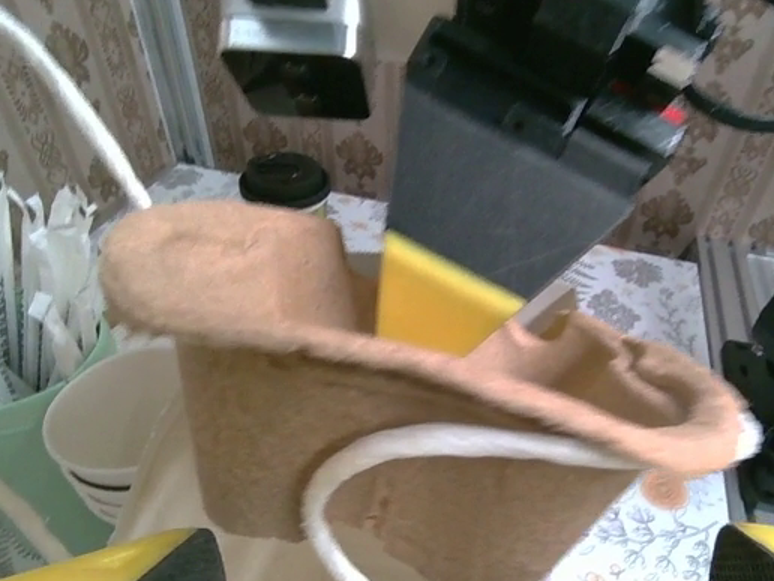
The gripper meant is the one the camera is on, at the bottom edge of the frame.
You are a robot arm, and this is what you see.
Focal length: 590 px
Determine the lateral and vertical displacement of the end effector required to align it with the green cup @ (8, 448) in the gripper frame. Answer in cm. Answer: left: 24.8, then down: 12.0
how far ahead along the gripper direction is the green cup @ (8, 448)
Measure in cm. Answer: 18.9
